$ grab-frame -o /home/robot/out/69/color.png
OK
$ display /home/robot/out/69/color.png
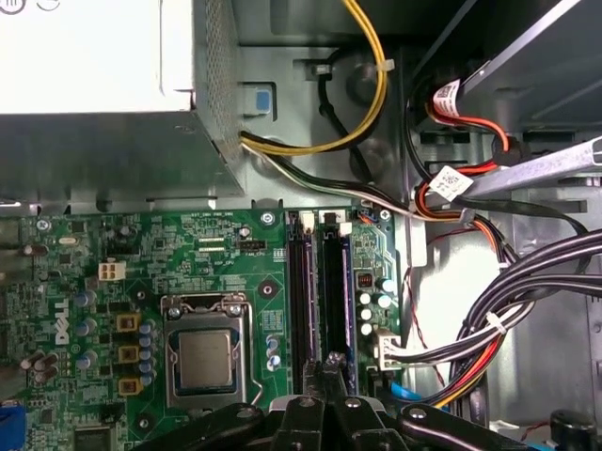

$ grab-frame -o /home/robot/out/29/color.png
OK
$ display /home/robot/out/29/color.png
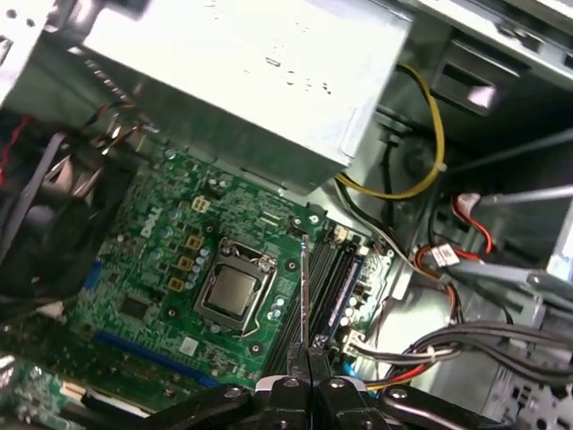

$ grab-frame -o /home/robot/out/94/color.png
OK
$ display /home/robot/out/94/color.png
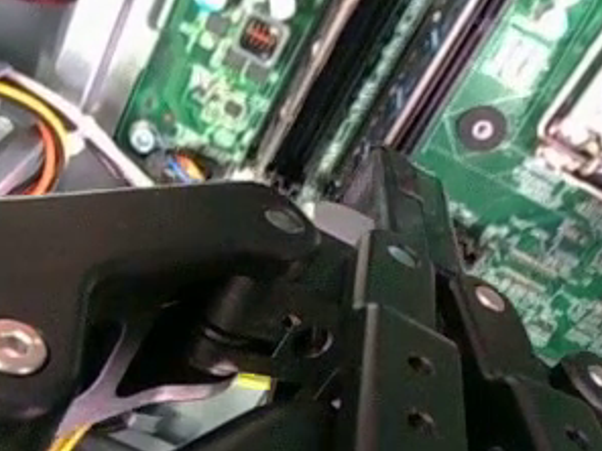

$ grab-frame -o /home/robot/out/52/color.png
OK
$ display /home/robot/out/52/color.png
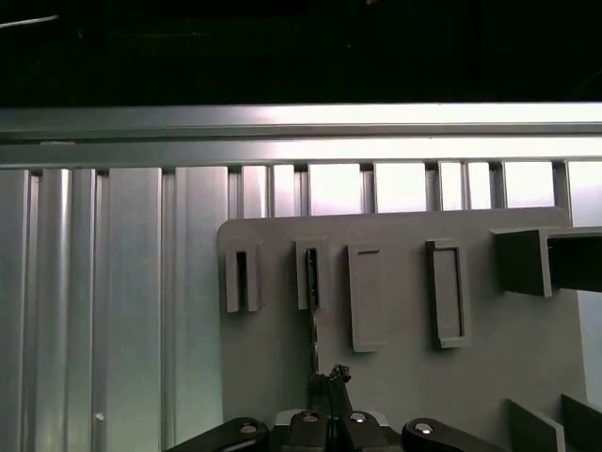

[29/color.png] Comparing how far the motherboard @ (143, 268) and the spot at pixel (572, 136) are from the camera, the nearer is the spot at pixel (572, 136).
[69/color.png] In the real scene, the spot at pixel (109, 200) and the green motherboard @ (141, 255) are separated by 4.0 cm, point to point.
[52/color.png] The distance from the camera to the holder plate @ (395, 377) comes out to 21.0 cm.
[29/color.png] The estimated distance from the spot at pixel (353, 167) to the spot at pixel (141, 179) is 18.3 cm.
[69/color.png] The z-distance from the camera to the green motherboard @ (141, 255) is 22.3 cm.
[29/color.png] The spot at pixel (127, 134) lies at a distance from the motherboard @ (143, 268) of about 10.8 cm.
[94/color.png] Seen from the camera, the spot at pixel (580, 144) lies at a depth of 19.7 cm.
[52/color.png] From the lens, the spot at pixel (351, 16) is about 97.8 cm away.
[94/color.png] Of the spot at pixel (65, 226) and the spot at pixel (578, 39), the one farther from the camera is the spot at pixel (578, 39).
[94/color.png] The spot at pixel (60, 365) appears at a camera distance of 7.7 cm.
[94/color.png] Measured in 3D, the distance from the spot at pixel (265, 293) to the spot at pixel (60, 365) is 4.1 cm.
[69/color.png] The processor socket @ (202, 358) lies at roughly 21.6 cm from the camera.
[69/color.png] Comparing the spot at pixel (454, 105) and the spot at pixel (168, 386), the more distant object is the spot at pixel (168, 386).
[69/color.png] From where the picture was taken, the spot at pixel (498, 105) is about 19.5 cm away.
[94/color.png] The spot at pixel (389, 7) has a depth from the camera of 18.3 cm.
